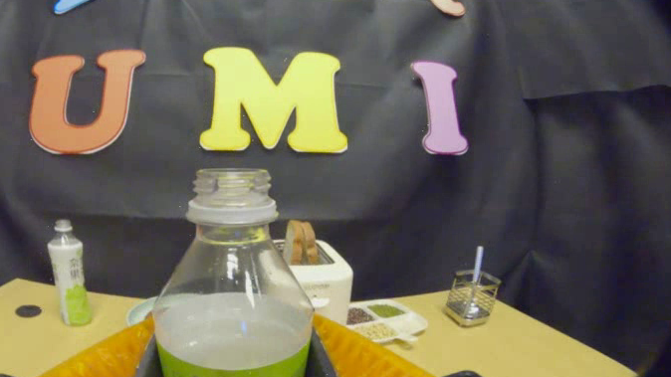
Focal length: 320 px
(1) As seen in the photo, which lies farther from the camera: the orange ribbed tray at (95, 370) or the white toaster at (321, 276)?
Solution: The white toaster.
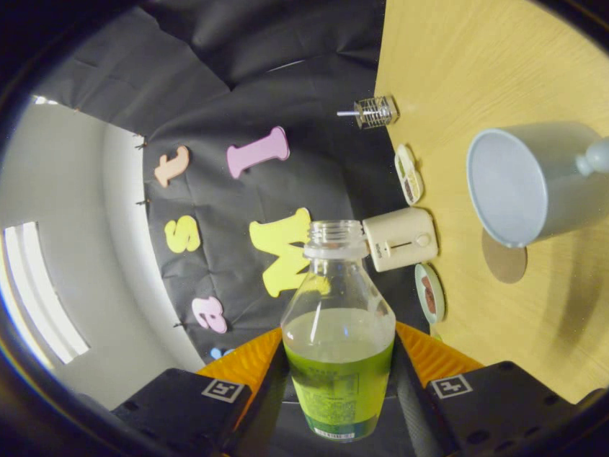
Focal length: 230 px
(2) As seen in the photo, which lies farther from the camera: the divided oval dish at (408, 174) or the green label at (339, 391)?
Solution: The divided oval dish.
